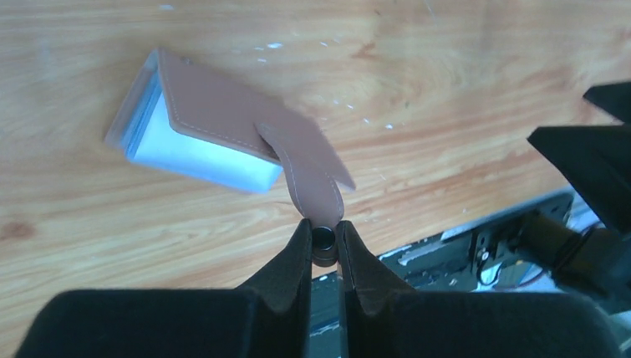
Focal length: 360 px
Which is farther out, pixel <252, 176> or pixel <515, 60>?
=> pixel <515, 60>
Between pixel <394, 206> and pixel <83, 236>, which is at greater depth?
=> pixel <394, 206>
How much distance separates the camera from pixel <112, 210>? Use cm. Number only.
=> 24.4
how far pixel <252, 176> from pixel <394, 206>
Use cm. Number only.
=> 16.1
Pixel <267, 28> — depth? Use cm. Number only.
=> 24.6
